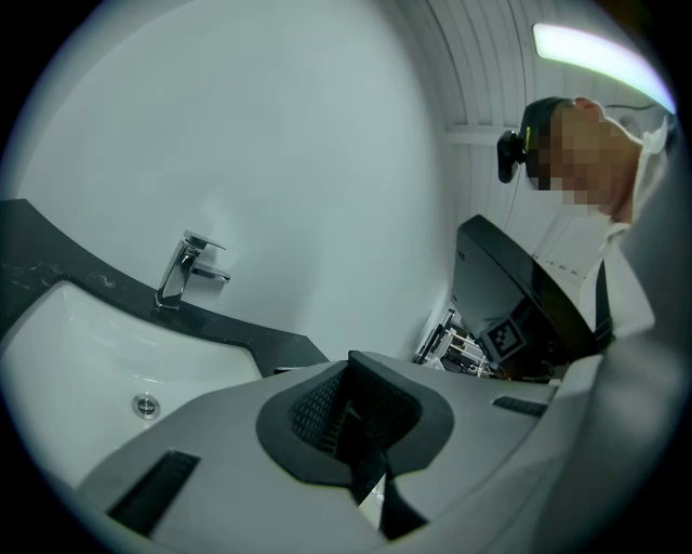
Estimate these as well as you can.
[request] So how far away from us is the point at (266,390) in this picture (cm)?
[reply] 6.5
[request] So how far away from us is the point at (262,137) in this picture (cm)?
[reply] 31.5
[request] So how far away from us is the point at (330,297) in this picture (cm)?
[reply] 69.7
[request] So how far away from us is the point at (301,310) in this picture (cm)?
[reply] 60.2
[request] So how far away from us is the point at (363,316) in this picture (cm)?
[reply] 96.4
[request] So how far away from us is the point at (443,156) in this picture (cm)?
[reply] 111.8
